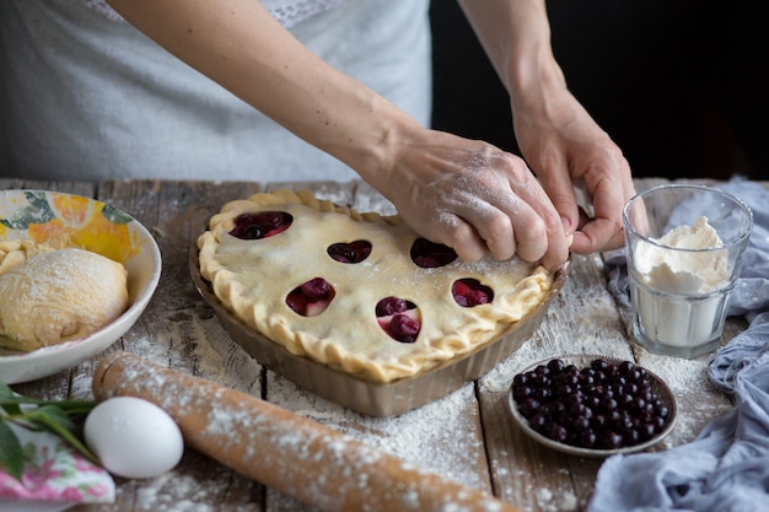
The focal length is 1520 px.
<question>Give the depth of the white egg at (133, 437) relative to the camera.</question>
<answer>32.5 in</answer>
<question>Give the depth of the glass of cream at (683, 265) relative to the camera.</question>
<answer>36.9 in</answer>
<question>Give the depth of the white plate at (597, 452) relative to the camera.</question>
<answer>33.5 in</answer>
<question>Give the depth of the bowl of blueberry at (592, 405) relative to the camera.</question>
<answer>34.3 in</answer>
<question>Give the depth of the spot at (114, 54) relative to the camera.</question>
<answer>45.4 in</answer>
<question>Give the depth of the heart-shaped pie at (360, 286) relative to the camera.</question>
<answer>37.1 in</answer>
